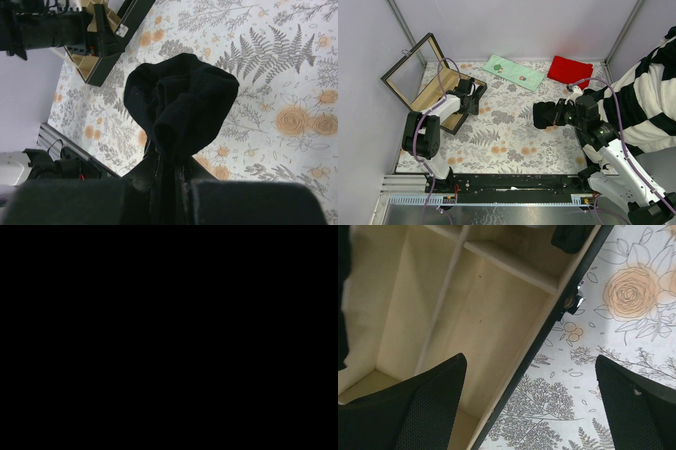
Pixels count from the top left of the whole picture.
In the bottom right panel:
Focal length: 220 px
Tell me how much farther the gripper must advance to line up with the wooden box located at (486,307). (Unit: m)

0.047

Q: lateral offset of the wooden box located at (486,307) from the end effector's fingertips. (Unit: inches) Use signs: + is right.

-1.5

